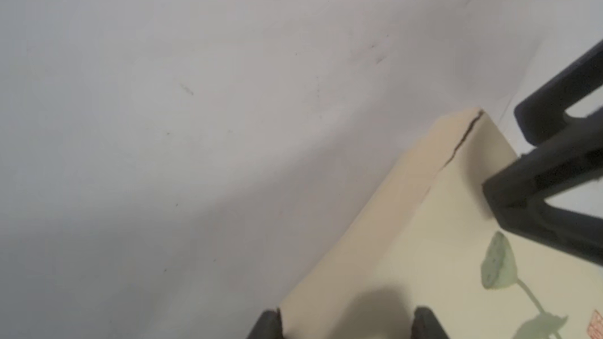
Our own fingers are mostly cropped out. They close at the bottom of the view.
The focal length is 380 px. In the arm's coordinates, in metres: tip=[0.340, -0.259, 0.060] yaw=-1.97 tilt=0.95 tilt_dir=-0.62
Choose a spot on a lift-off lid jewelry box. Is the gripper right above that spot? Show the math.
Lift-off lid jewelry box: pixel (457, 285)
Going straight down, the gripper lands at: (349, 332)
Offset right in the picture ≈ 0.032 m
Offset up in the picture ≈ 0.010 m
Picture right, in the arm's axes = (cos(yaw), sin(yaw)) = (cos(-1.97), sin(-1.97)) = (-0.389, -0.921)
Picture up, in the arm's axes = (-sin(yaw), cos(yaw)) = (0.921, -0.389)
Move = offset right × picture right + offset up × picture up = 0.032 × (-0.389, -0.921) + 0.010 × (0.921, -0.389) = (-0.003, -0.033) m
Target = tip + move = (0.340, -0.259) + (-0.003, -0.033) = (0.337, -0.292) m
Length of the move = √((-0.003)² + (-0.033)²) = 0.033 m
Lined up (within 0.02 m)? 0.033 ≥ 0.02, so no
